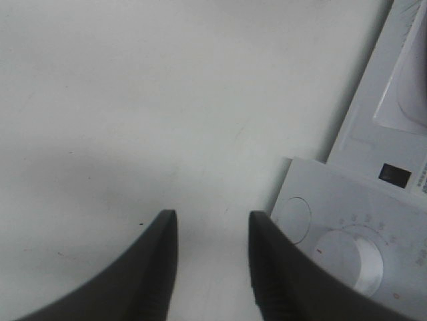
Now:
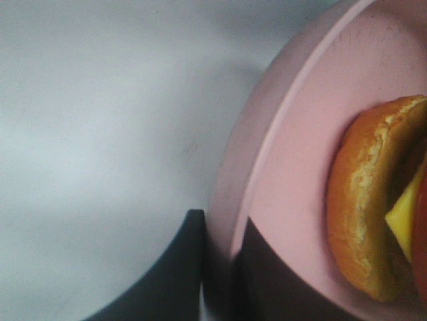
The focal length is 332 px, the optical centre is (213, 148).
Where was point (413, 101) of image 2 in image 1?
out of view
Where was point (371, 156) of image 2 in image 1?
out of view
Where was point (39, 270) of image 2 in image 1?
[226, 99]
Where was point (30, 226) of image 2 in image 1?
[217, 62]
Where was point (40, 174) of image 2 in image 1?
[219, 18]
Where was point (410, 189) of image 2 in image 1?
out of view
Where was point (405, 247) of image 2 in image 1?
out of view
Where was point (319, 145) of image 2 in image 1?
out of view
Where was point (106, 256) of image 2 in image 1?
[270, 93]
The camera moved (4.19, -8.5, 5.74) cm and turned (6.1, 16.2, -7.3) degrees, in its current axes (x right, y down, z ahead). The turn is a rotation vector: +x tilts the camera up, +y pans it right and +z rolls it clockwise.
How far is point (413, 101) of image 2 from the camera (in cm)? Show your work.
Same point in image 1: out of view, so can't triangulate
Depth ≈ 15.2 cm
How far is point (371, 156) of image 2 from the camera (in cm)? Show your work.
Same point in image 1: out of view, so can't triangulate
Depth ≈ 14.3 cm
